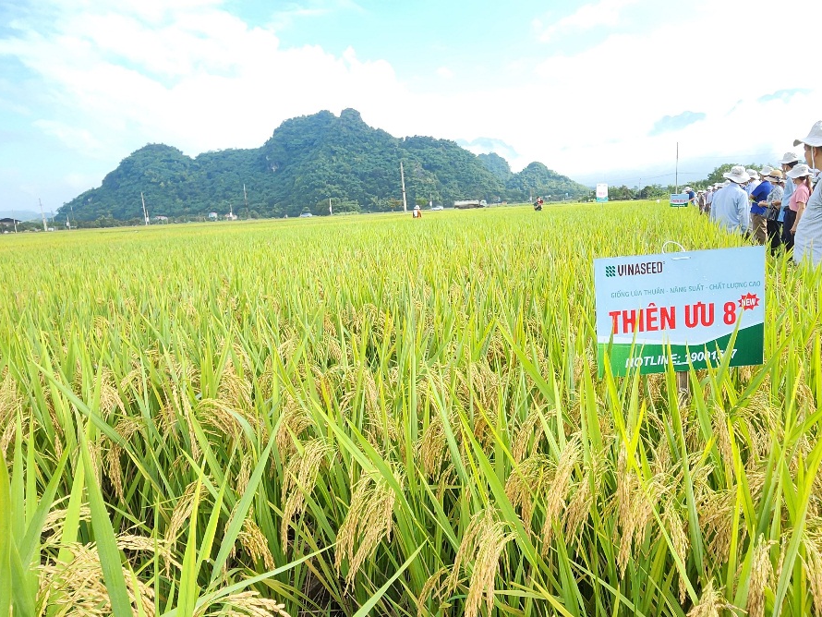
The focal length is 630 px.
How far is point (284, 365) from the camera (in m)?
2.580
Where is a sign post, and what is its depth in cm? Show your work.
Location: (680, 310)
Endpoints: (597, 321), (765, 298)
Apparent size = sqrt((765 - 597)^2 + (321 - 298)^2) = 170 px
Real size: about 63.2 cm
Distance from the camera = focal length * real size / apparent size = 630 * 63.2 / 170 = 234.2 cm
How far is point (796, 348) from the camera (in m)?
2.388
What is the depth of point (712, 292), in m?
2.396
